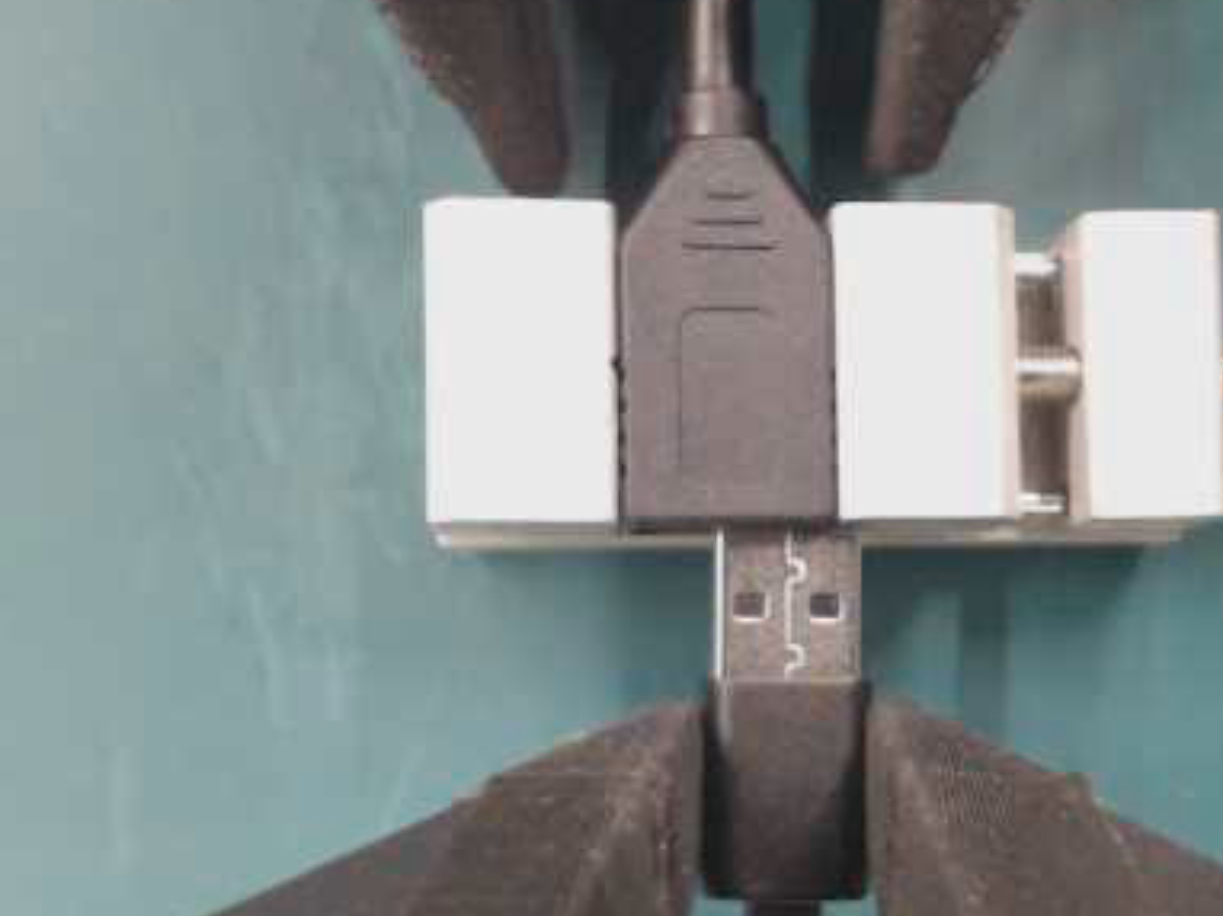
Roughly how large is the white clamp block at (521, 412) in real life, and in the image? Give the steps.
Physical size: about 2.4 cm
Opposite edges: (519, 199), (523, 538)
Apparent size = sqrt((523 - 519)^2 + (538 - 199)^2) = 339 px
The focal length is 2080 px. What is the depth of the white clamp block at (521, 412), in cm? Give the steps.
Depth = focal length * physical size / apparent size = 2080 * 2.4 / 339 = 14.7 cm
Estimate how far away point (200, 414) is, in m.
0.179
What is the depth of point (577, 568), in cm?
18.1
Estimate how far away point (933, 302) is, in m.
0.154
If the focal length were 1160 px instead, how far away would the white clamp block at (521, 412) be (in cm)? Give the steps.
Depth = focal length * physical size / apparent size = 1160 * 2.4 / 339 = 8.2 cm
